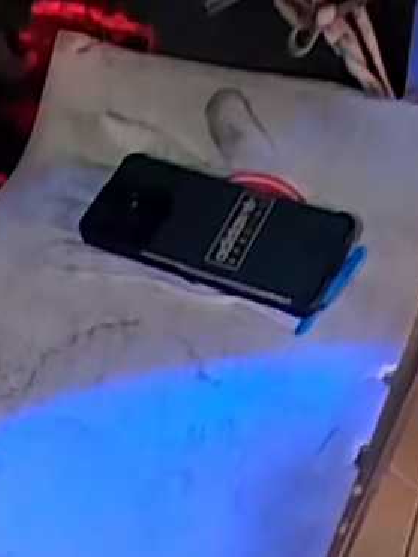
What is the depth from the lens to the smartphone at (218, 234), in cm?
64.8
